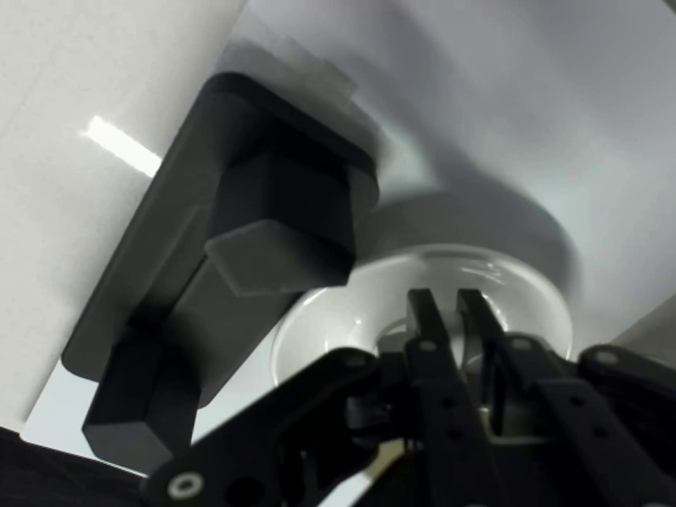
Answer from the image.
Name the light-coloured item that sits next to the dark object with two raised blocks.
a white round dish
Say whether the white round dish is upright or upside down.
upright
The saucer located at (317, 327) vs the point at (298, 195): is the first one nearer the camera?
Nope.
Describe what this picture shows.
A black robot gripper reaches over a shiny white bowl-like dish, beside a dark flat object with two raised black blocks on a pale surface.
